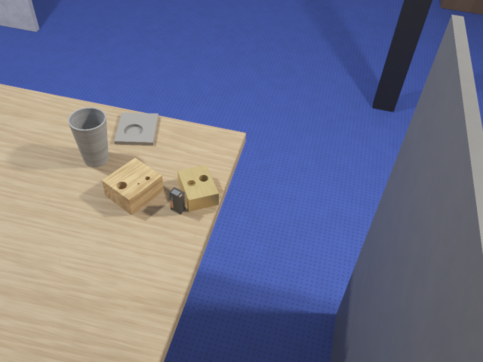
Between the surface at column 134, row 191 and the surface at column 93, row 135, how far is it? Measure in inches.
~6 inches

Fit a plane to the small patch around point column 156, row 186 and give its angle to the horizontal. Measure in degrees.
~90 degrees

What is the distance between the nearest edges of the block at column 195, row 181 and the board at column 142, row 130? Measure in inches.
~5 inches

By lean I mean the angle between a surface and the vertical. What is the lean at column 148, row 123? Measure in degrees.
~90 degrees

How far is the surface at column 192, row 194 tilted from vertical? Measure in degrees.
~89 degrees

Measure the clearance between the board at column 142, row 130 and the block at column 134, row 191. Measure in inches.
~3 inches

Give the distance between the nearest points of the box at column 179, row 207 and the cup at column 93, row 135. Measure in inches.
~7 inches

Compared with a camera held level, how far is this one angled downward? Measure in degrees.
~46 degrees

